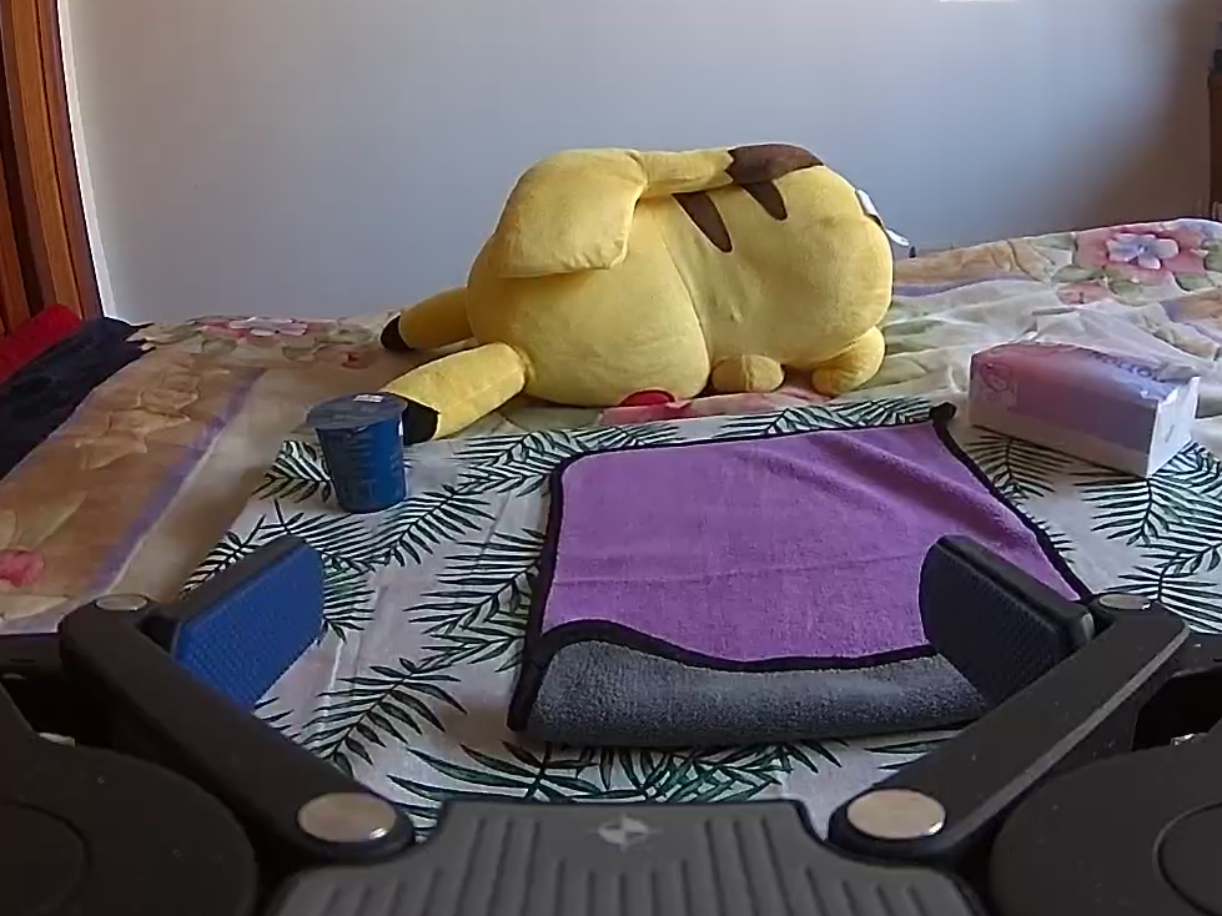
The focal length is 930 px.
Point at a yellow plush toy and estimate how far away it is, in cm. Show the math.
Pixel: (629, 272)
Endpoints: (621, 150), (647, 390)
Span in pixels = √((647 - 621)² + (390 - 150)²) = 241 px
Physical span ≈ 21.5 cm
Depth = focal length · physical span / span in pixels = 930 · 21.5 / 241 = 83.0 cm
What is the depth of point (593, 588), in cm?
49.0
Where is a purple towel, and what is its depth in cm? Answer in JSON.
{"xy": [719, 594], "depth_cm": 47.8}
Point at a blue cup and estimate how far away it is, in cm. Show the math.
Pixel: (358, 431)
Endpoints: (356, 394), (356, 511)
Span in pixels = 511 - 394 = 117 px
Physical span ≈ 7.9 cm
Depth = focal length · physical span / span in pixels = 930 · 7.9 / 117 = 62.8 cm
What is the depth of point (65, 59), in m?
1.69
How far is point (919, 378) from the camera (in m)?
0.82
